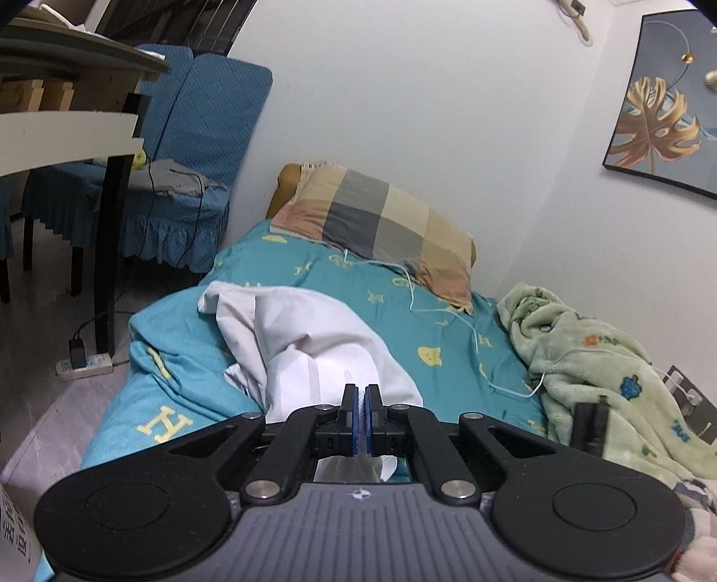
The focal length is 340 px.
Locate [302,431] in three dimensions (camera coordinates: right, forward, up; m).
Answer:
(-0.016, 0.088, -0.033)

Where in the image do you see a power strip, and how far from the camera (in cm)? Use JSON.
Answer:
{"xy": [90, 367], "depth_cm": 67.5}

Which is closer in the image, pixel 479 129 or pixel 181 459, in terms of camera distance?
pixel 181 459

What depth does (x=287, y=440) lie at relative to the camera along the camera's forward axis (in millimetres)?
82

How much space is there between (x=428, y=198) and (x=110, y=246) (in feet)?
3.824

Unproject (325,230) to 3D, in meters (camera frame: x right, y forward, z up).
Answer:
(-0.114, 1.015, 0.252)

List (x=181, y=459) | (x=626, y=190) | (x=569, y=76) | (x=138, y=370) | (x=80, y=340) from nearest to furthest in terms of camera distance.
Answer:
(x=181, y=459) < (x=138, y=370) < (x=80, y=340) < (x=626, y=190) < (x=569, y=76)

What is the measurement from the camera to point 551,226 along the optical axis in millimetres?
1288

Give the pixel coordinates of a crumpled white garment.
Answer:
(314, 349)

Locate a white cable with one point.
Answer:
(448,309)

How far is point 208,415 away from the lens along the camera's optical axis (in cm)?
31.7

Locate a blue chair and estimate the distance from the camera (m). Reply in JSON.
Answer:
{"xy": [193, 134], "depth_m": 1.044}

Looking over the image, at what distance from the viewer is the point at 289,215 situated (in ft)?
3.358

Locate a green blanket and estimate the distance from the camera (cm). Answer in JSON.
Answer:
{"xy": [605, 381], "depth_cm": 50.3}

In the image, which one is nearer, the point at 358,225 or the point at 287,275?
the point at 287,275

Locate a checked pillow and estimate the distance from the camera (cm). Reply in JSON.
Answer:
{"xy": [381, 224], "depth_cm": 108.5}

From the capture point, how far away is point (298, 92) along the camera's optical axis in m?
1.098

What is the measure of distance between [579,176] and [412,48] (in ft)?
2.920

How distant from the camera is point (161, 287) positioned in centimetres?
111.7

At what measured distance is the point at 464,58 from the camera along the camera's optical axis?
1.062 m

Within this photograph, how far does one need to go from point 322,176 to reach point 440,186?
51.0cm

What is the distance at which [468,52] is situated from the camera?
104.7 cm

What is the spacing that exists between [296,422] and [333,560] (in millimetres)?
54
